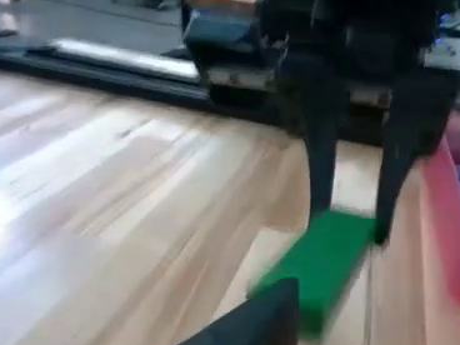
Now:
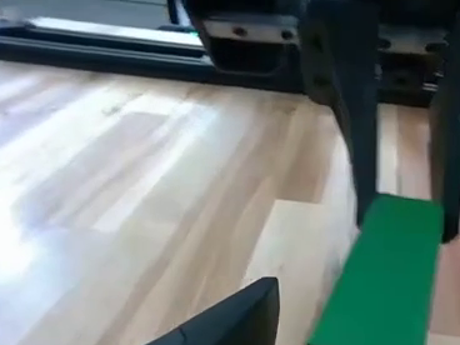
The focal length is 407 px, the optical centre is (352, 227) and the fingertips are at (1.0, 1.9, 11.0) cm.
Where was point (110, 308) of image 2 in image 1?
[103, 315]
